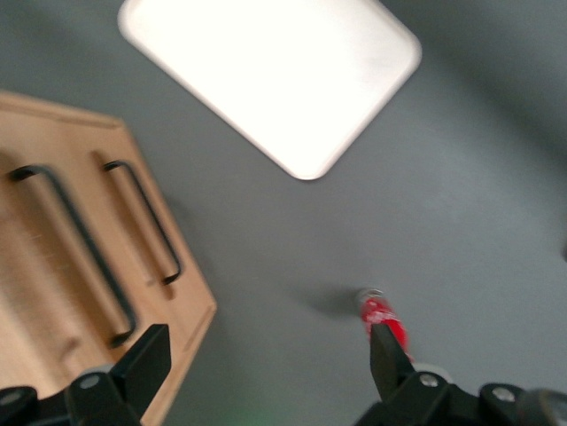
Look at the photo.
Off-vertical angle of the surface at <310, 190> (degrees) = 90
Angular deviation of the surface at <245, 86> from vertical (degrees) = 89
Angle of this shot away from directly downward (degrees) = 10
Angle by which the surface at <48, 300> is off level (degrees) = 84
